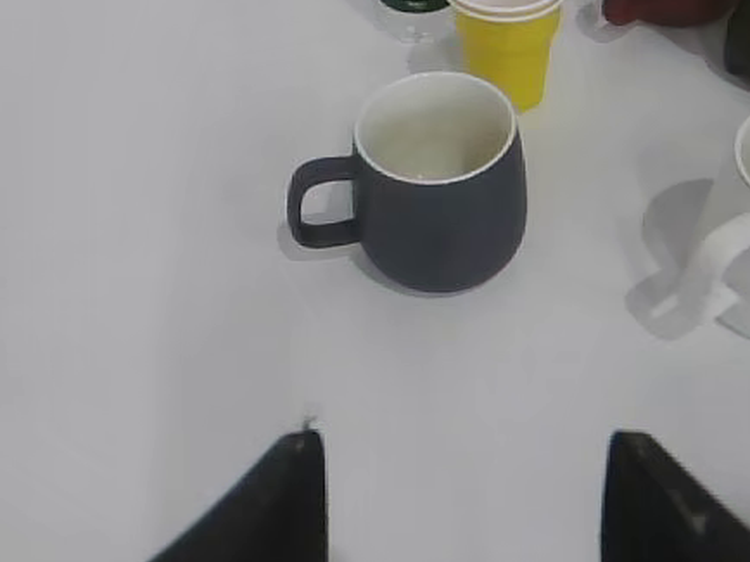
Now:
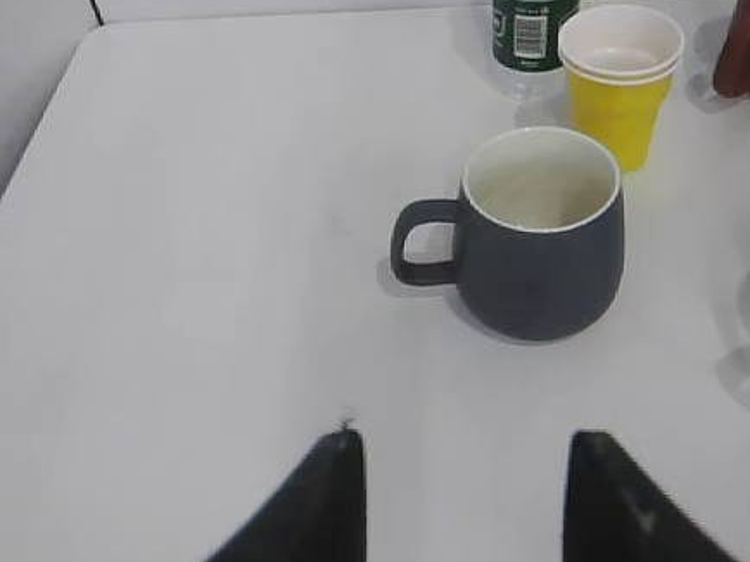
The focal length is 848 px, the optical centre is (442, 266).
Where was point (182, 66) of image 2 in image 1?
[45, 33]
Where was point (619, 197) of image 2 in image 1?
[516, 140]
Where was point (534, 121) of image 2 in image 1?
[426, 66]
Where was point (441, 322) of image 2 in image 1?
[348, 282]
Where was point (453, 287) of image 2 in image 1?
[358, 246]
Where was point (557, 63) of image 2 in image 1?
[444, 2]
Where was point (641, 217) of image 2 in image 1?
[541, 155]
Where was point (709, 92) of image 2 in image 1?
[600, 21]
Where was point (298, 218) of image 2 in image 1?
[188, 188]
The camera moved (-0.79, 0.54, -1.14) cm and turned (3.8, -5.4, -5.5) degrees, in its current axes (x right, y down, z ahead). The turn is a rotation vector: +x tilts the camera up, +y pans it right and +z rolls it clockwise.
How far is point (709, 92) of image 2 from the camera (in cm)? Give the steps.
Match in image 1: (600, 21)
Lens distortion: small
With the camera's turn undone = (600, 21) rotated by (-3.8, 5.4, 5.5) degrees = (701, 96)
Shift in x = 701 − 709 = -8 px, too small to triangulate
Depth by eye ≈ 59.1 cm
